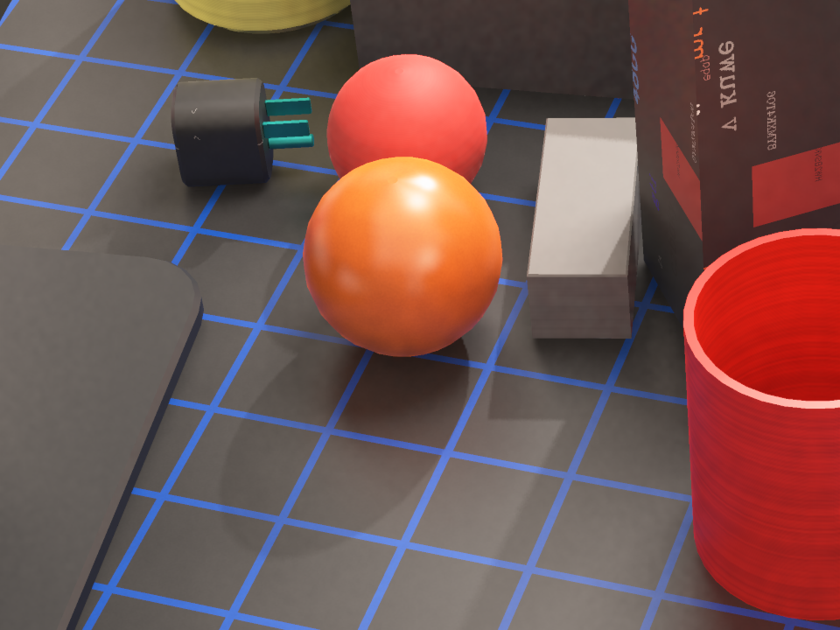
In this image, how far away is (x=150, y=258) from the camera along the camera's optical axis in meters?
1.04

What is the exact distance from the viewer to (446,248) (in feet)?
3.17

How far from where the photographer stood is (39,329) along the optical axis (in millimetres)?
1021

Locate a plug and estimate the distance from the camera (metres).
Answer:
(233, 130), 1.061 metres

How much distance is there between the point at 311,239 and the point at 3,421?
0.391 feet

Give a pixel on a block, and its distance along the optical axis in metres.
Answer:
(585, 230), 1.003 metres

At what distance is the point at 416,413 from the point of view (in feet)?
3.24

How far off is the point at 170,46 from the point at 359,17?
0.09m

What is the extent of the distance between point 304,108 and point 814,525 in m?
0.29

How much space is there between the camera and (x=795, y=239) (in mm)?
900

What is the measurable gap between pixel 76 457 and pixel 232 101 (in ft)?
0.52

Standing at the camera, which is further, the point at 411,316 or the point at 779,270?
the point at 411,316

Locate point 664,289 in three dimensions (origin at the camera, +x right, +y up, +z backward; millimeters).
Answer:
(83, 9, -1014)

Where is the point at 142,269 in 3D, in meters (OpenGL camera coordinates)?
(-0.097, 0.016, -1.040)

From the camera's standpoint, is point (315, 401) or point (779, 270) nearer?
point (779, 270)

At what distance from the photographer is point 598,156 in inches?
40.61

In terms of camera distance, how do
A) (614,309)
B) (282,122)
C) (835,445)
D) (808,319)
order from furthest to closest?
(282,122) → (614,309) → (808,319) → (835,445)

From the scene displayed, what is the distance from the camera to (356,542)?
3.105 ft

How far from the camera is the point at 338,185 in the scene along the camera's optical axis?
38.78 inches
